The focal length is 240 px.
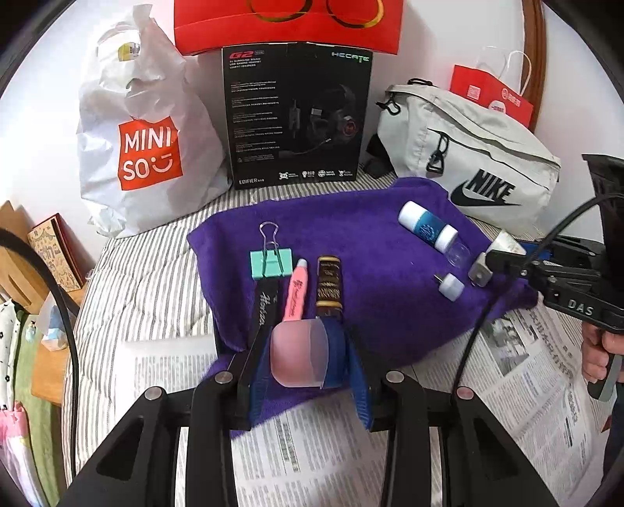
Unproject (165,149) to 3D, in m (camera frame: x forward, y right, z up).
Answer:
(0.208, -0.160, 0.135)

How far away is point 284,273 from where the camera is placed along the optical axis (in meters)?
0.238

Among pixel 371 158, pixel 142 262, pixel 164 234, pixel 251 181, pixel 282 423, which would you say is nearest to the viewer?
pixel 282 423

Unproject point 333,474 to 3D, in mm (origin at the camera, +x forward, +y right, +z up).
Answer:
(124, 18, -145)

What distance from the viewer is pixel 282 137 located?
313 millimetres

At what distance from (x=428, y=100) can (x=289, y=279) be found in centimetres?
32.4

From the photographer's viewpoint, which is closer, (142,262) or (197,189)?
(142,262)

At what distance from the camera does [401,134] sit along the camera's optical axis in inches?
13.09

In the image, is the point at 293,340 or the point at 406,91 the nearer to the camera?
the point at 293,340

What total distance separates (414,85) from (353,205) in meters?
0.255

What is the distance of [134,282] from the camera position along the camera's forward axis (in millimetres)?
235

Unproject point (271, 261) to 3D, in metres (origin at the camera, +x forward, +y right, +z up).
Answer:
(0.236, -0.037, 0.009)

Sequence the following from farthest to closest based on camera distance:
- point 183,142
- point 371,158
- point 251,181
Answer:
point 371,158 > point 251,181 > point 183,142

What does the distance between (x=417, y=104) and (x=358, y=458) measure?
0.431 metres

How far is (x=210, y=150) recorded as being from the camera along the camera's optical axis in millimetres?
280

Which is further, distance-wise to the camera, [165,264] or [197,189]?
[197,189]

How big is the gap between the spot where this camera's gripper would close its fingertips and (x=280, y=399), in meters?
0.071

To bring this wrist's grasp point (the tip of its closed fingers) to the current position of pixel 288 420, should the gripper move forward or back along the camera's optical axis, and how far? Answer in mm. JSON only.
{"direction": "forward", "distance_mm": 24}

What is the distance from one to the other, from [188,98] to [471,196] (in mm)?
422

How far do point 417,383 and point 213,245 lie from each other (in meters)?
0.216

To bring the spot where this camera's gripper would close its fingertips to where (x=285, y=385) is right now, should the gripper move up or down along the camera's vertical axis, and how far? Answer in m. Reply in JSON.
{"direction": "down", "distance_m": 0.022}

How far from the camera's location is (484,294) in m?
0.229

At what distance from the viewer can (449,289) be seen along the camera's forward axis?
215 mm

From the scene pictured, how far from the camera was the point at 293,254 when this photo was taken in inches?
10.37

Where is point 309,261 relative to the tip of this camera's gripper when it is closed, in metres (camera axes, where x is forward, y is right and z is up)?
(0.125, 0.001, 0.044)

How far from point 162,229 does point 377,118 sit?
0.425 meters

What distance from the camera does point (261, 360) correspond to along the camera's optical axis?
3.56 inches
